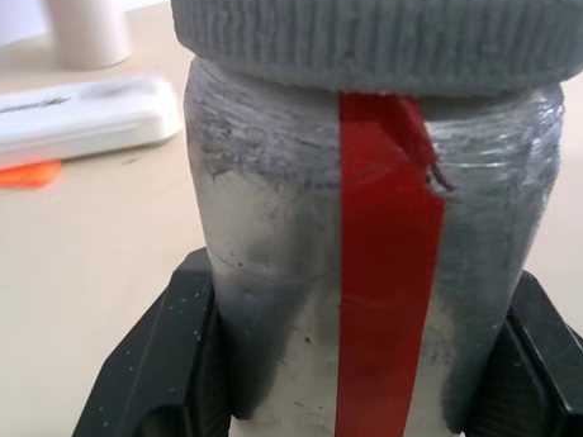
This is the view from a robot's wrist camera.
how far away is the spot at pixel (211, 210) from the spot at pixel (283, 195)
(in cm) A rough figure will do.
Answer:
1 cm
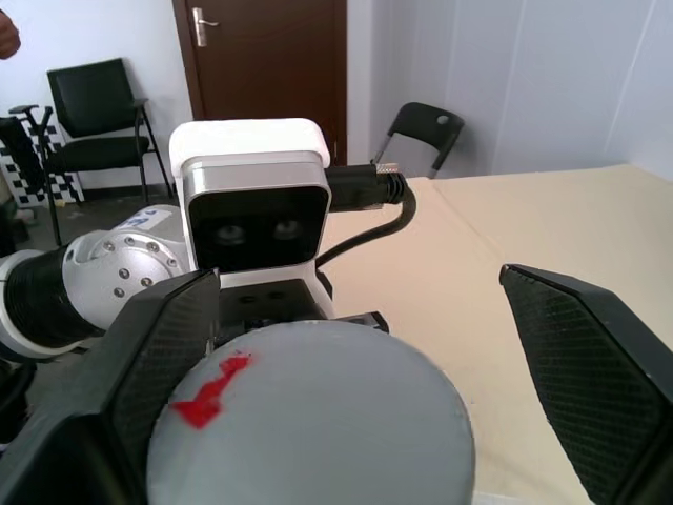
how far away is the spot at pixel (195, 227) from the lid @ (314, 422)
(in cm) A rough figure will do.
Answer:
8 cm
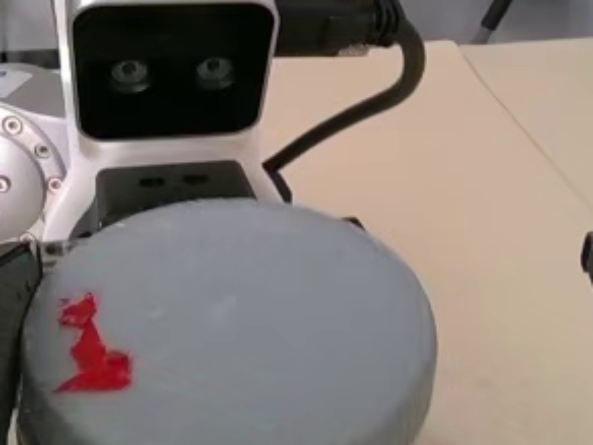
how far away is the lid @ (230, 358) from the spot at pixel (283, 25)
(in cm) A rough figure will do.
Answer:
11 cm
